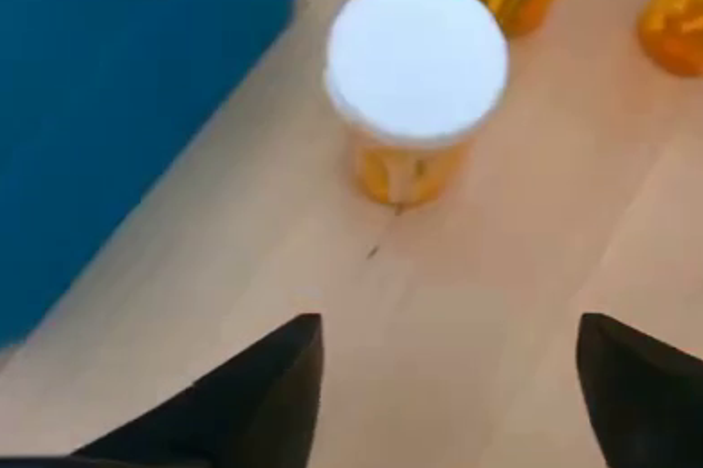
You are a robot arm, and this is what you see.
<question>If the goal is clearance from the blue bin at x=36, y=42, is the correct sideways move for the gripper right or left?
[A] left
[B] right</question>
<answer>B</answer>
<question>Toward which side of the frame must the blue bin at x=36, y=42 be moved to get to the white cap at x=417, y=47? Select left or right.
[A] right
[B] left</question>
<answer>A</answer>
<question>For the gripper to reach the white cap at x=417, y=47, is the correct image-space direction down or up?
[A] up
[B] down</question>
<answer>A</answer>
